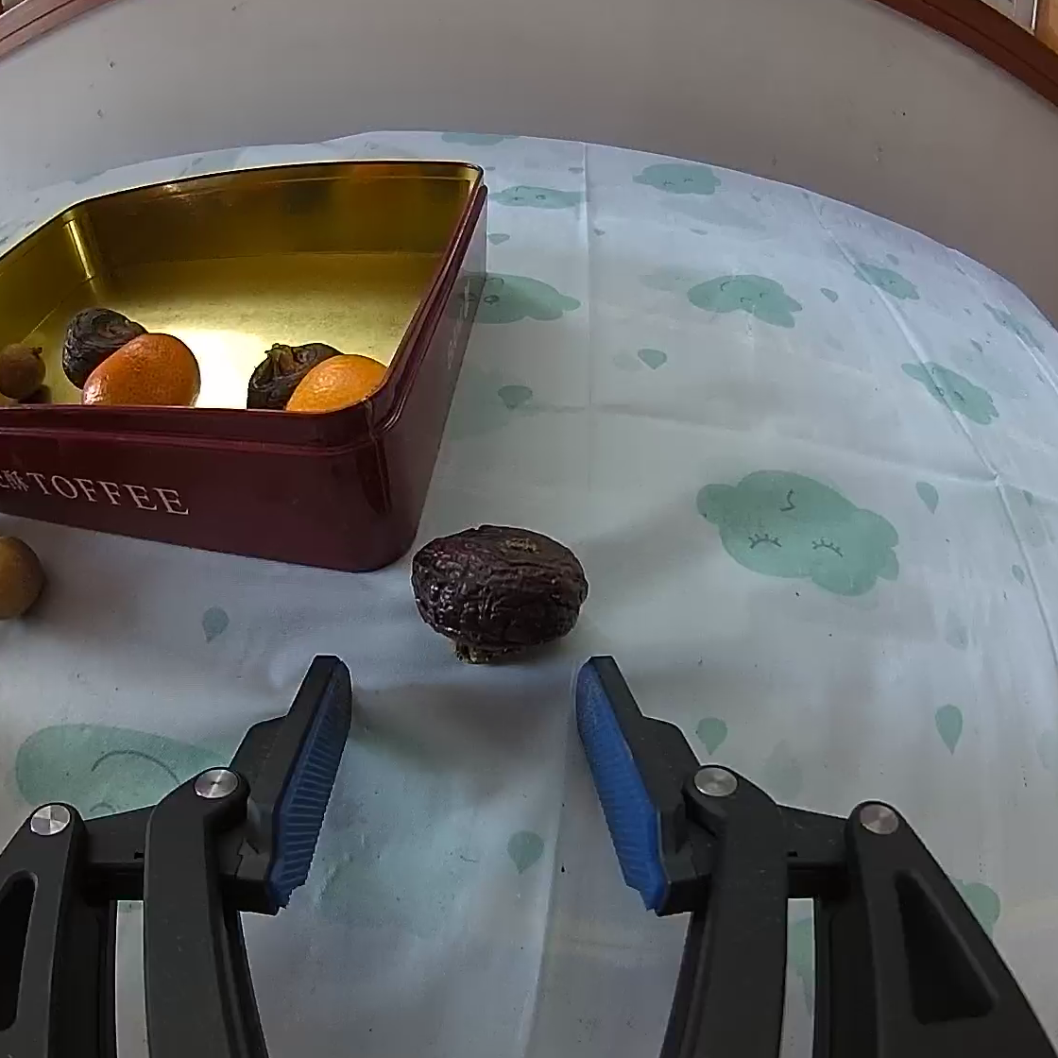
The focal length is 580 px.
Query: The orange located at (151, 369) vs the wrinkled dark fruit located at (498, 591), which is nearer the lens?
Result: wrinkled dark fruit
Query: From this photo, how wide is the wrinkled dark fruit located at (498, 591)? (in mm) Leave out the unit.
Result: 35
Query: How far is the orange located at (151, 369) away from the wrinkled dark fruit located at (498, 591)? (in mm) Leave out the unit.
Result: 124
